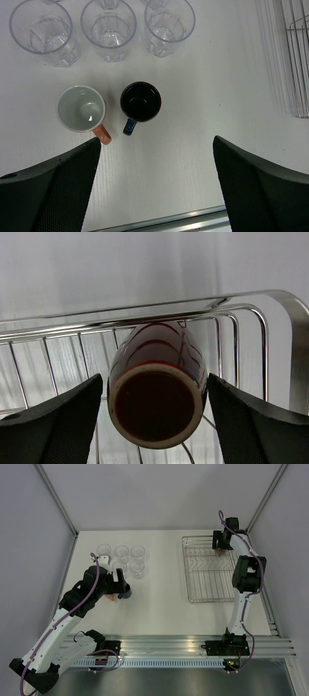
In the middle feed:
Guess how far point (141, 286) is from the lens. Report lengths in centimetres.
18
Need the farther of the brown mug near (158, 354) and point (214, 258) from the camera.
point (214, 258)
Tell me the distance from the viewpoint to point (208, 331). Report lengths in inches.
8
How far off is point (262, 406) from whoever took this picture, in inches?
3
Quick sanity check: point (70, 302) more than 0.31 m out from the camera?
No
